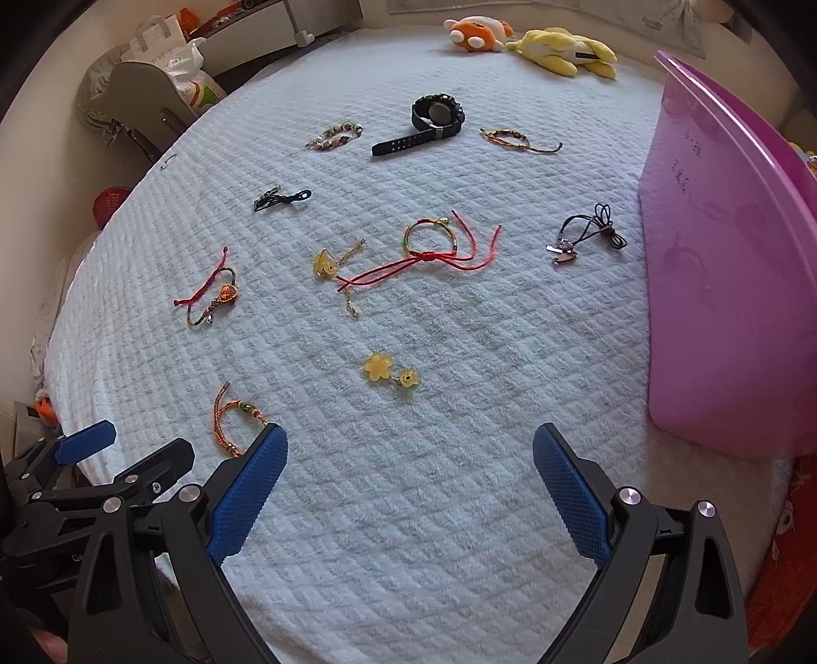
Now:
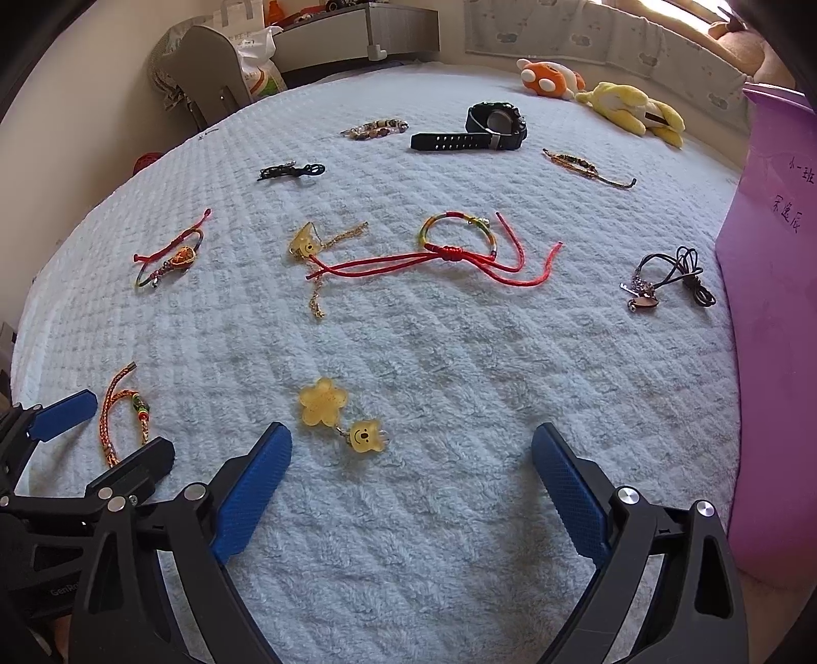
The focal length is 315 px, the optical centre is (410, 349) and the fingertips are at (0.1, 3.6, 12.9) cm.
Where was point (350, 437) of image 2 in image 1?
[400, 380]
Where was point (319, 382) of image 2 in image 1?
[373, 356]
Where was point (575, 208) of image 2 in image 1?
[510, 188]
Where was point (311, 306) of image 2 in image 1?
[348, 310]
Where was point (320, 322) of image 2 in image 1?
[358, 319]
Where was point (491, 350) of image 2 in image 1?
[464, 314]
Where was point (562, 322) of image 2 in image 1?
[506, 286]
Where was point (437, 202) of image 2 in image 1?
[408, 210]
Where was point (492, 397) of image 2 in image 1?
[470, 341]
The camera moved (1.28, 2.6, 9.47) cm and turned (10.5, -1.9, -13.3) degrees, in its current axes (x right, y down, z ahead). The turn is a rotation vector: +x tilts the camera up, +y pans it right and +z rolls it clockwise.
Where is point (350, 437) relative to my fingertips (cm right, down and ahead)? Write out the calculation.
In image 1: (400, 380)
Lens distortion: small
With the camera's turn undone = (400, 380) rotated by (-10.5, 1.9, 13.3) degrees = (396, 437)
Shift in x = 396 − 350 = 46 px
Pixels from centre = 396 − 410 = -14 px
Depth = (focal length × move right − pixels from centre × move ahead) / shift = (315 × 1.28 − (-14) × 9.47) / 46 = (403.2 − (-132.58)) / 46 = 535.78 / 46 = 11.6 cm
Right of the camera = (x − centre x) × depth / focal length = (350 − 410) × 11.6 / 315 = -2.2 cm
Down from the camera = (y − centre y) × depth / focal length = (437 − 349) × 11.6 / 315 = 3.2 cm
From the fingertips = (right, down, depth) − fingertips = (-2.2, 3.2, 11.6) − (0.1, 3.6, 12.9) = (-2.3, -0.4, -1.3) cm
Between the fingers? maybe
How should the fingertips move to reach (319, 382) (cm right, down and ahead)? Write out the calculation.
In image 1: (373, 356)
Lens distortion: small
With the camera's turn undone = (373, 356) rotated by (-10.5, 1.9, 13.3) degrees = (376, 406)
Shift in x = 376 − 319 = 57 px
Pixels from centre = 376 − 410 = -34 px
Depth = (focal length × move right − pixels from centre × move ahead) / shift = (315 × 1.28 − (-34) × 9.47) / 57 = (403.2 − (-321.98)) / 57 = 725.18 / 57 = 12.7 cm
Right of the camera = (x − centre x) × depth / focal length = (319 − 410) × 12.7 / 315 = -3.7 cm
Down from the camera = (y − centre y) × depth / focal length = (382 − 349) × 12.7 / 315 = 1.3 cm
From the fingertips = (right, down, depth) − fingertips = (-3.7, 1.3, 12.7) − (0.1, 3.6, 12.9) = (-3.8, -2.3, -0.2) cm
Between the fingers? no
